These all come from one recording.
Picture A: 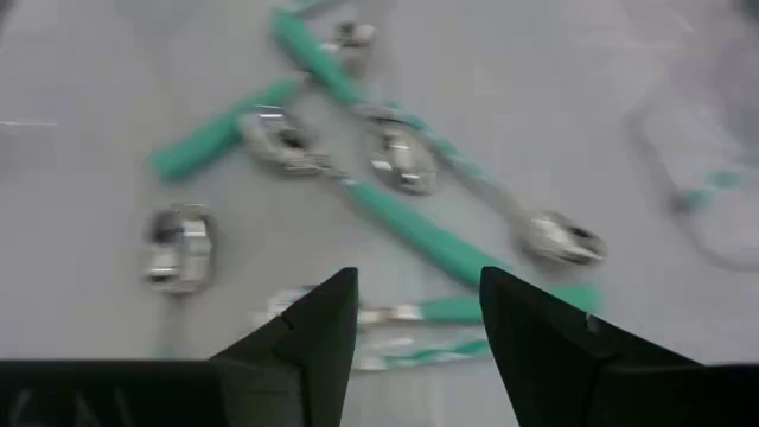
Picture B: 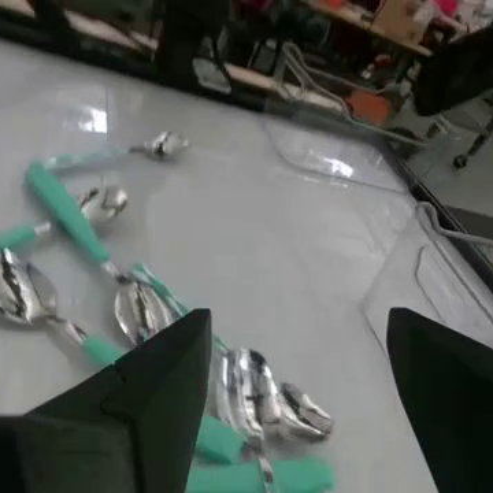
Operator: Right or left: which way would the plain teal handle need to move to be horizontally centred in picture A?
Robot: Right
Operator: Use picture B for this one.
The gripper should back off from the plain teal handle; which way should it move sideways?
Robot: Right
